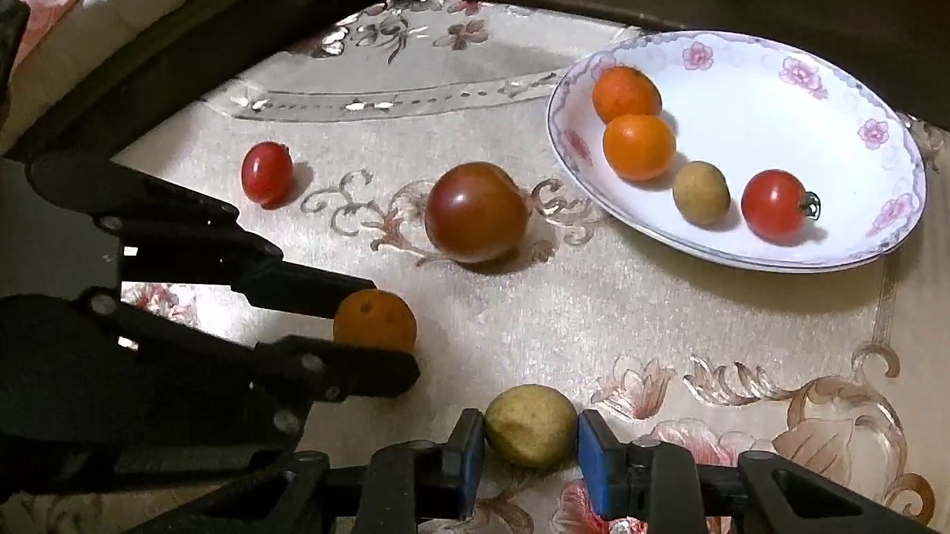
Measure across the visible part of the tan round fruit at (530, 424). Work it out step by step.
Physical size ≈ 2.5 cm
Edge pixels: (530, 384), (530, 471)
Size in the image = 471 - 384 = 87 px
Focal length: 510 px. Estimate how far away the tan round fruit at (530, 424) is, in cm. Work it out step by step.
Distance from the camera = focal length · physical size / size in the image = 510 · 2.5 / 87 = 14.7 cm
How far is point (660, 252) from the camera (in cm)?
21.2
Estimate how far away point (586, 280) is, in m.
0.208
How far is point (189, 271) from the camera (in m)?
0.143
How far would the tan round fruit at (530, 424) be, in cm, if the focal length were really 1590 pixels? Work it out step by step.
Distance from the camera = focal length · physical size / size in the image = 1590 · 2.5 / 87 = 45.7 cm
